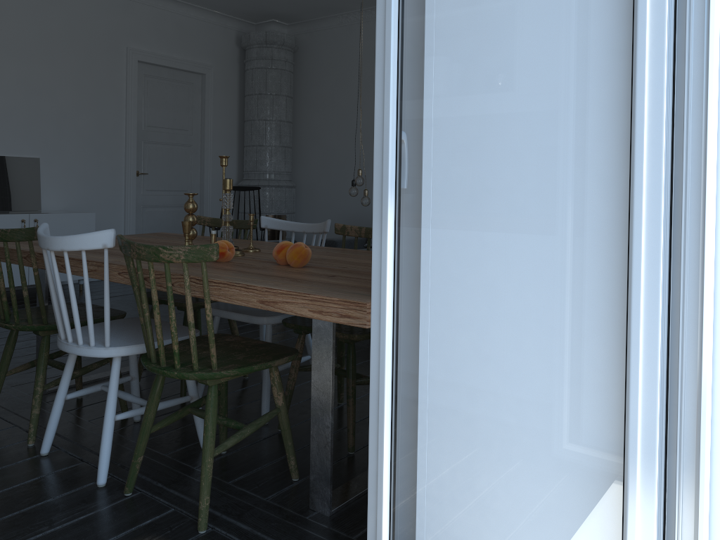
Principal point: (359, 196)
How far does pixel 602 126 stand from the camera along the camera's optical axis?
1656cm

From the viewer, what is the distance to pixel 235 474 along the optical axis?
2120 mm

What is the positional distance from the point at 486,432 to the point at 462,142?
744 cm

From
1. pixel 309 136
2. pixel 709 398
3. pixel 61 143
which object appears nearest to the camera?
pixel 709 398

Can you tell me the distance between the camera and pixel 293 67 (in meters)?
8.05

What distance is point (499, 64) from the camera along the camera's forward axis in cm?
1664

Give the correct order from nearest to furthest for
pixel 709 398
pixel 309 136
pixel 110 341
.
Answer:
pixel 709 398 < pixel 110 341 < pixel 309 136

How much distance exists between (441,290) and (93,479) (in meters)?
14.6

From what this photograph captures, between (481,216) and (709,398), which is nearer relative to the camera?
(709,398)

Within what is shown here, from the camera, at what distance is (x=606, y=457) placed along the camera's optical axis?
1512 centimetres

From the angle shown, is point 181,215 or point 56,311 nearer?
point 56,311

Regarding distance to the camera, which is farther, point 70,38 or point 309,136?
point 309,136

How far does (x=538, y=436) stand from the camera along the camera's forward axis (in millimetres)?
15389

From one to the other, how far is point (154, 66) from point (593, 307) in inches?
522

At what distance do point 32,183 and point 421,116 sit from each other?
11.9 meters

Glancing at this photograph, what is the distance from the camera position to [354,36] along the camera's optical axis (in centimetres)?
745

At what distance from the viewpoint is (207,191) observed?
7.49 m

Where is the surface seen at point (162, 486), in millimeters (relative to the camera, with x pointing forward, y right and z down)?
(2017, -645, 947)

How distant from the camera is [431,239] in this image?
647 inches

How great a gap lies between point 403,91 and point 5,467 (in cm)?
1498

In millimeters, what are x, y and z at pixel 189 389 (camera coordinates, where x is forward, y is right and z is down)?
(2293, -631, 717)

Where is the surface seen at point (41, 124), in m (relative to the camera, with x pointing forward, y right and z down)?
(5.93, -3.05, -0.68)

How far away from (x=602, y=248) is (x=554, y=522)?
6.82 m
